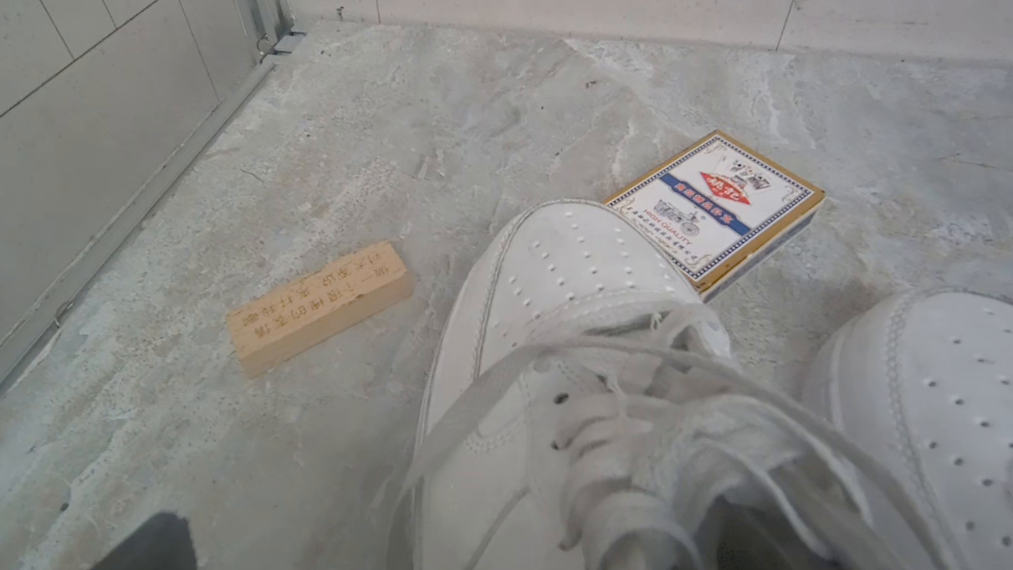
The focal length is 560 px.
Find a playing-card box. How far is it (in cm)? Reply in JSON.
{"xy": [714, 206], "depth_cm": 25.4}
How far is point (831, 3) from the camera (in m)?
0.377
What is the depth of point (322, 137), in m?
0.326
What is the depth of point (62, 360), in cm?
23.4
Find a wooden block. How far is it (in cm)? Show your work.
Location: (319, 305)
Edge pixels: (234, 349), (403, 261)
Size in the image = sqrt((403 - 234)^2 + (349 - 261)^2) = 191 px
Physical size: about 7.3 cm
Distance = focal length * physical size / size in the image = 560 * 7.3 / 191 = 21.4 cm
